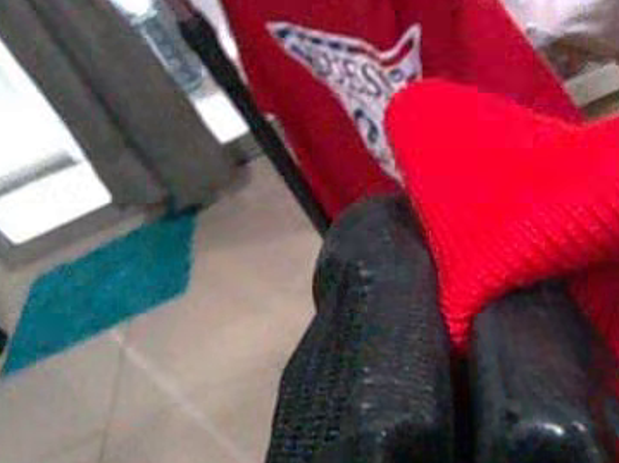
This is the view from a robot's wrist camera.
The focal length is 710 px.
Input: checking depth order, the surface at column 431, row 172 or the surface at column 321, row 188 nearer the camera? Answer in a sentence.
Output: Looking at the surface at column 431, row 172 and the surface at column 321, row 188, what sits nearer the lens is the surface at column 431, row 172.
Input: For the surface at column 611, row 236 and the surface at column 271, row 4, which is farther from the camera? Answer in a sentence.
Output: Ranking the surface at column 611, row 236 and the surface at column 271, row 4 by depth, the farther comes out as the surface at column 271, row 4.
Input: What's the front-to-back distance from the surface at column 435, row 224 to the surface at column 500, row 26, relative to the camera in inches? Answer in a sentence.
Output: How much farther the surface at column 500, row 26 is than the surface at column 435, row 224 from the camera: 17.0 inches.
